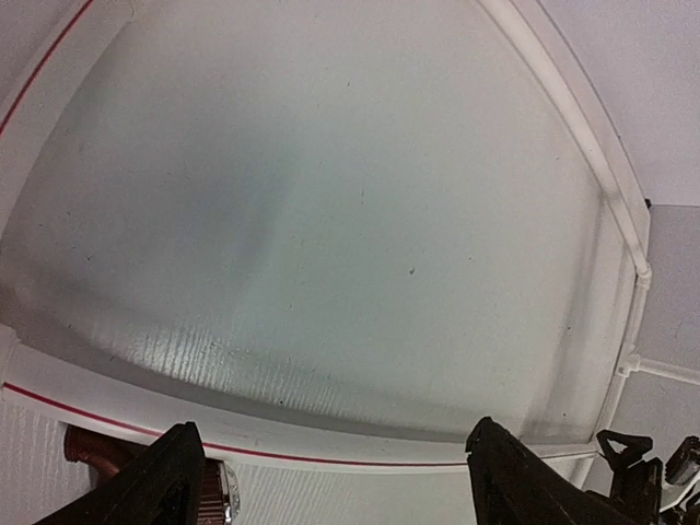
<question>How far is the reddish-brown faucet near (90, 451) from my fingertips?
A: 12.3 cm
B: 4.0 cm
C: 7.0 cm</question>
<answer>A: 12.3 cm</answer>
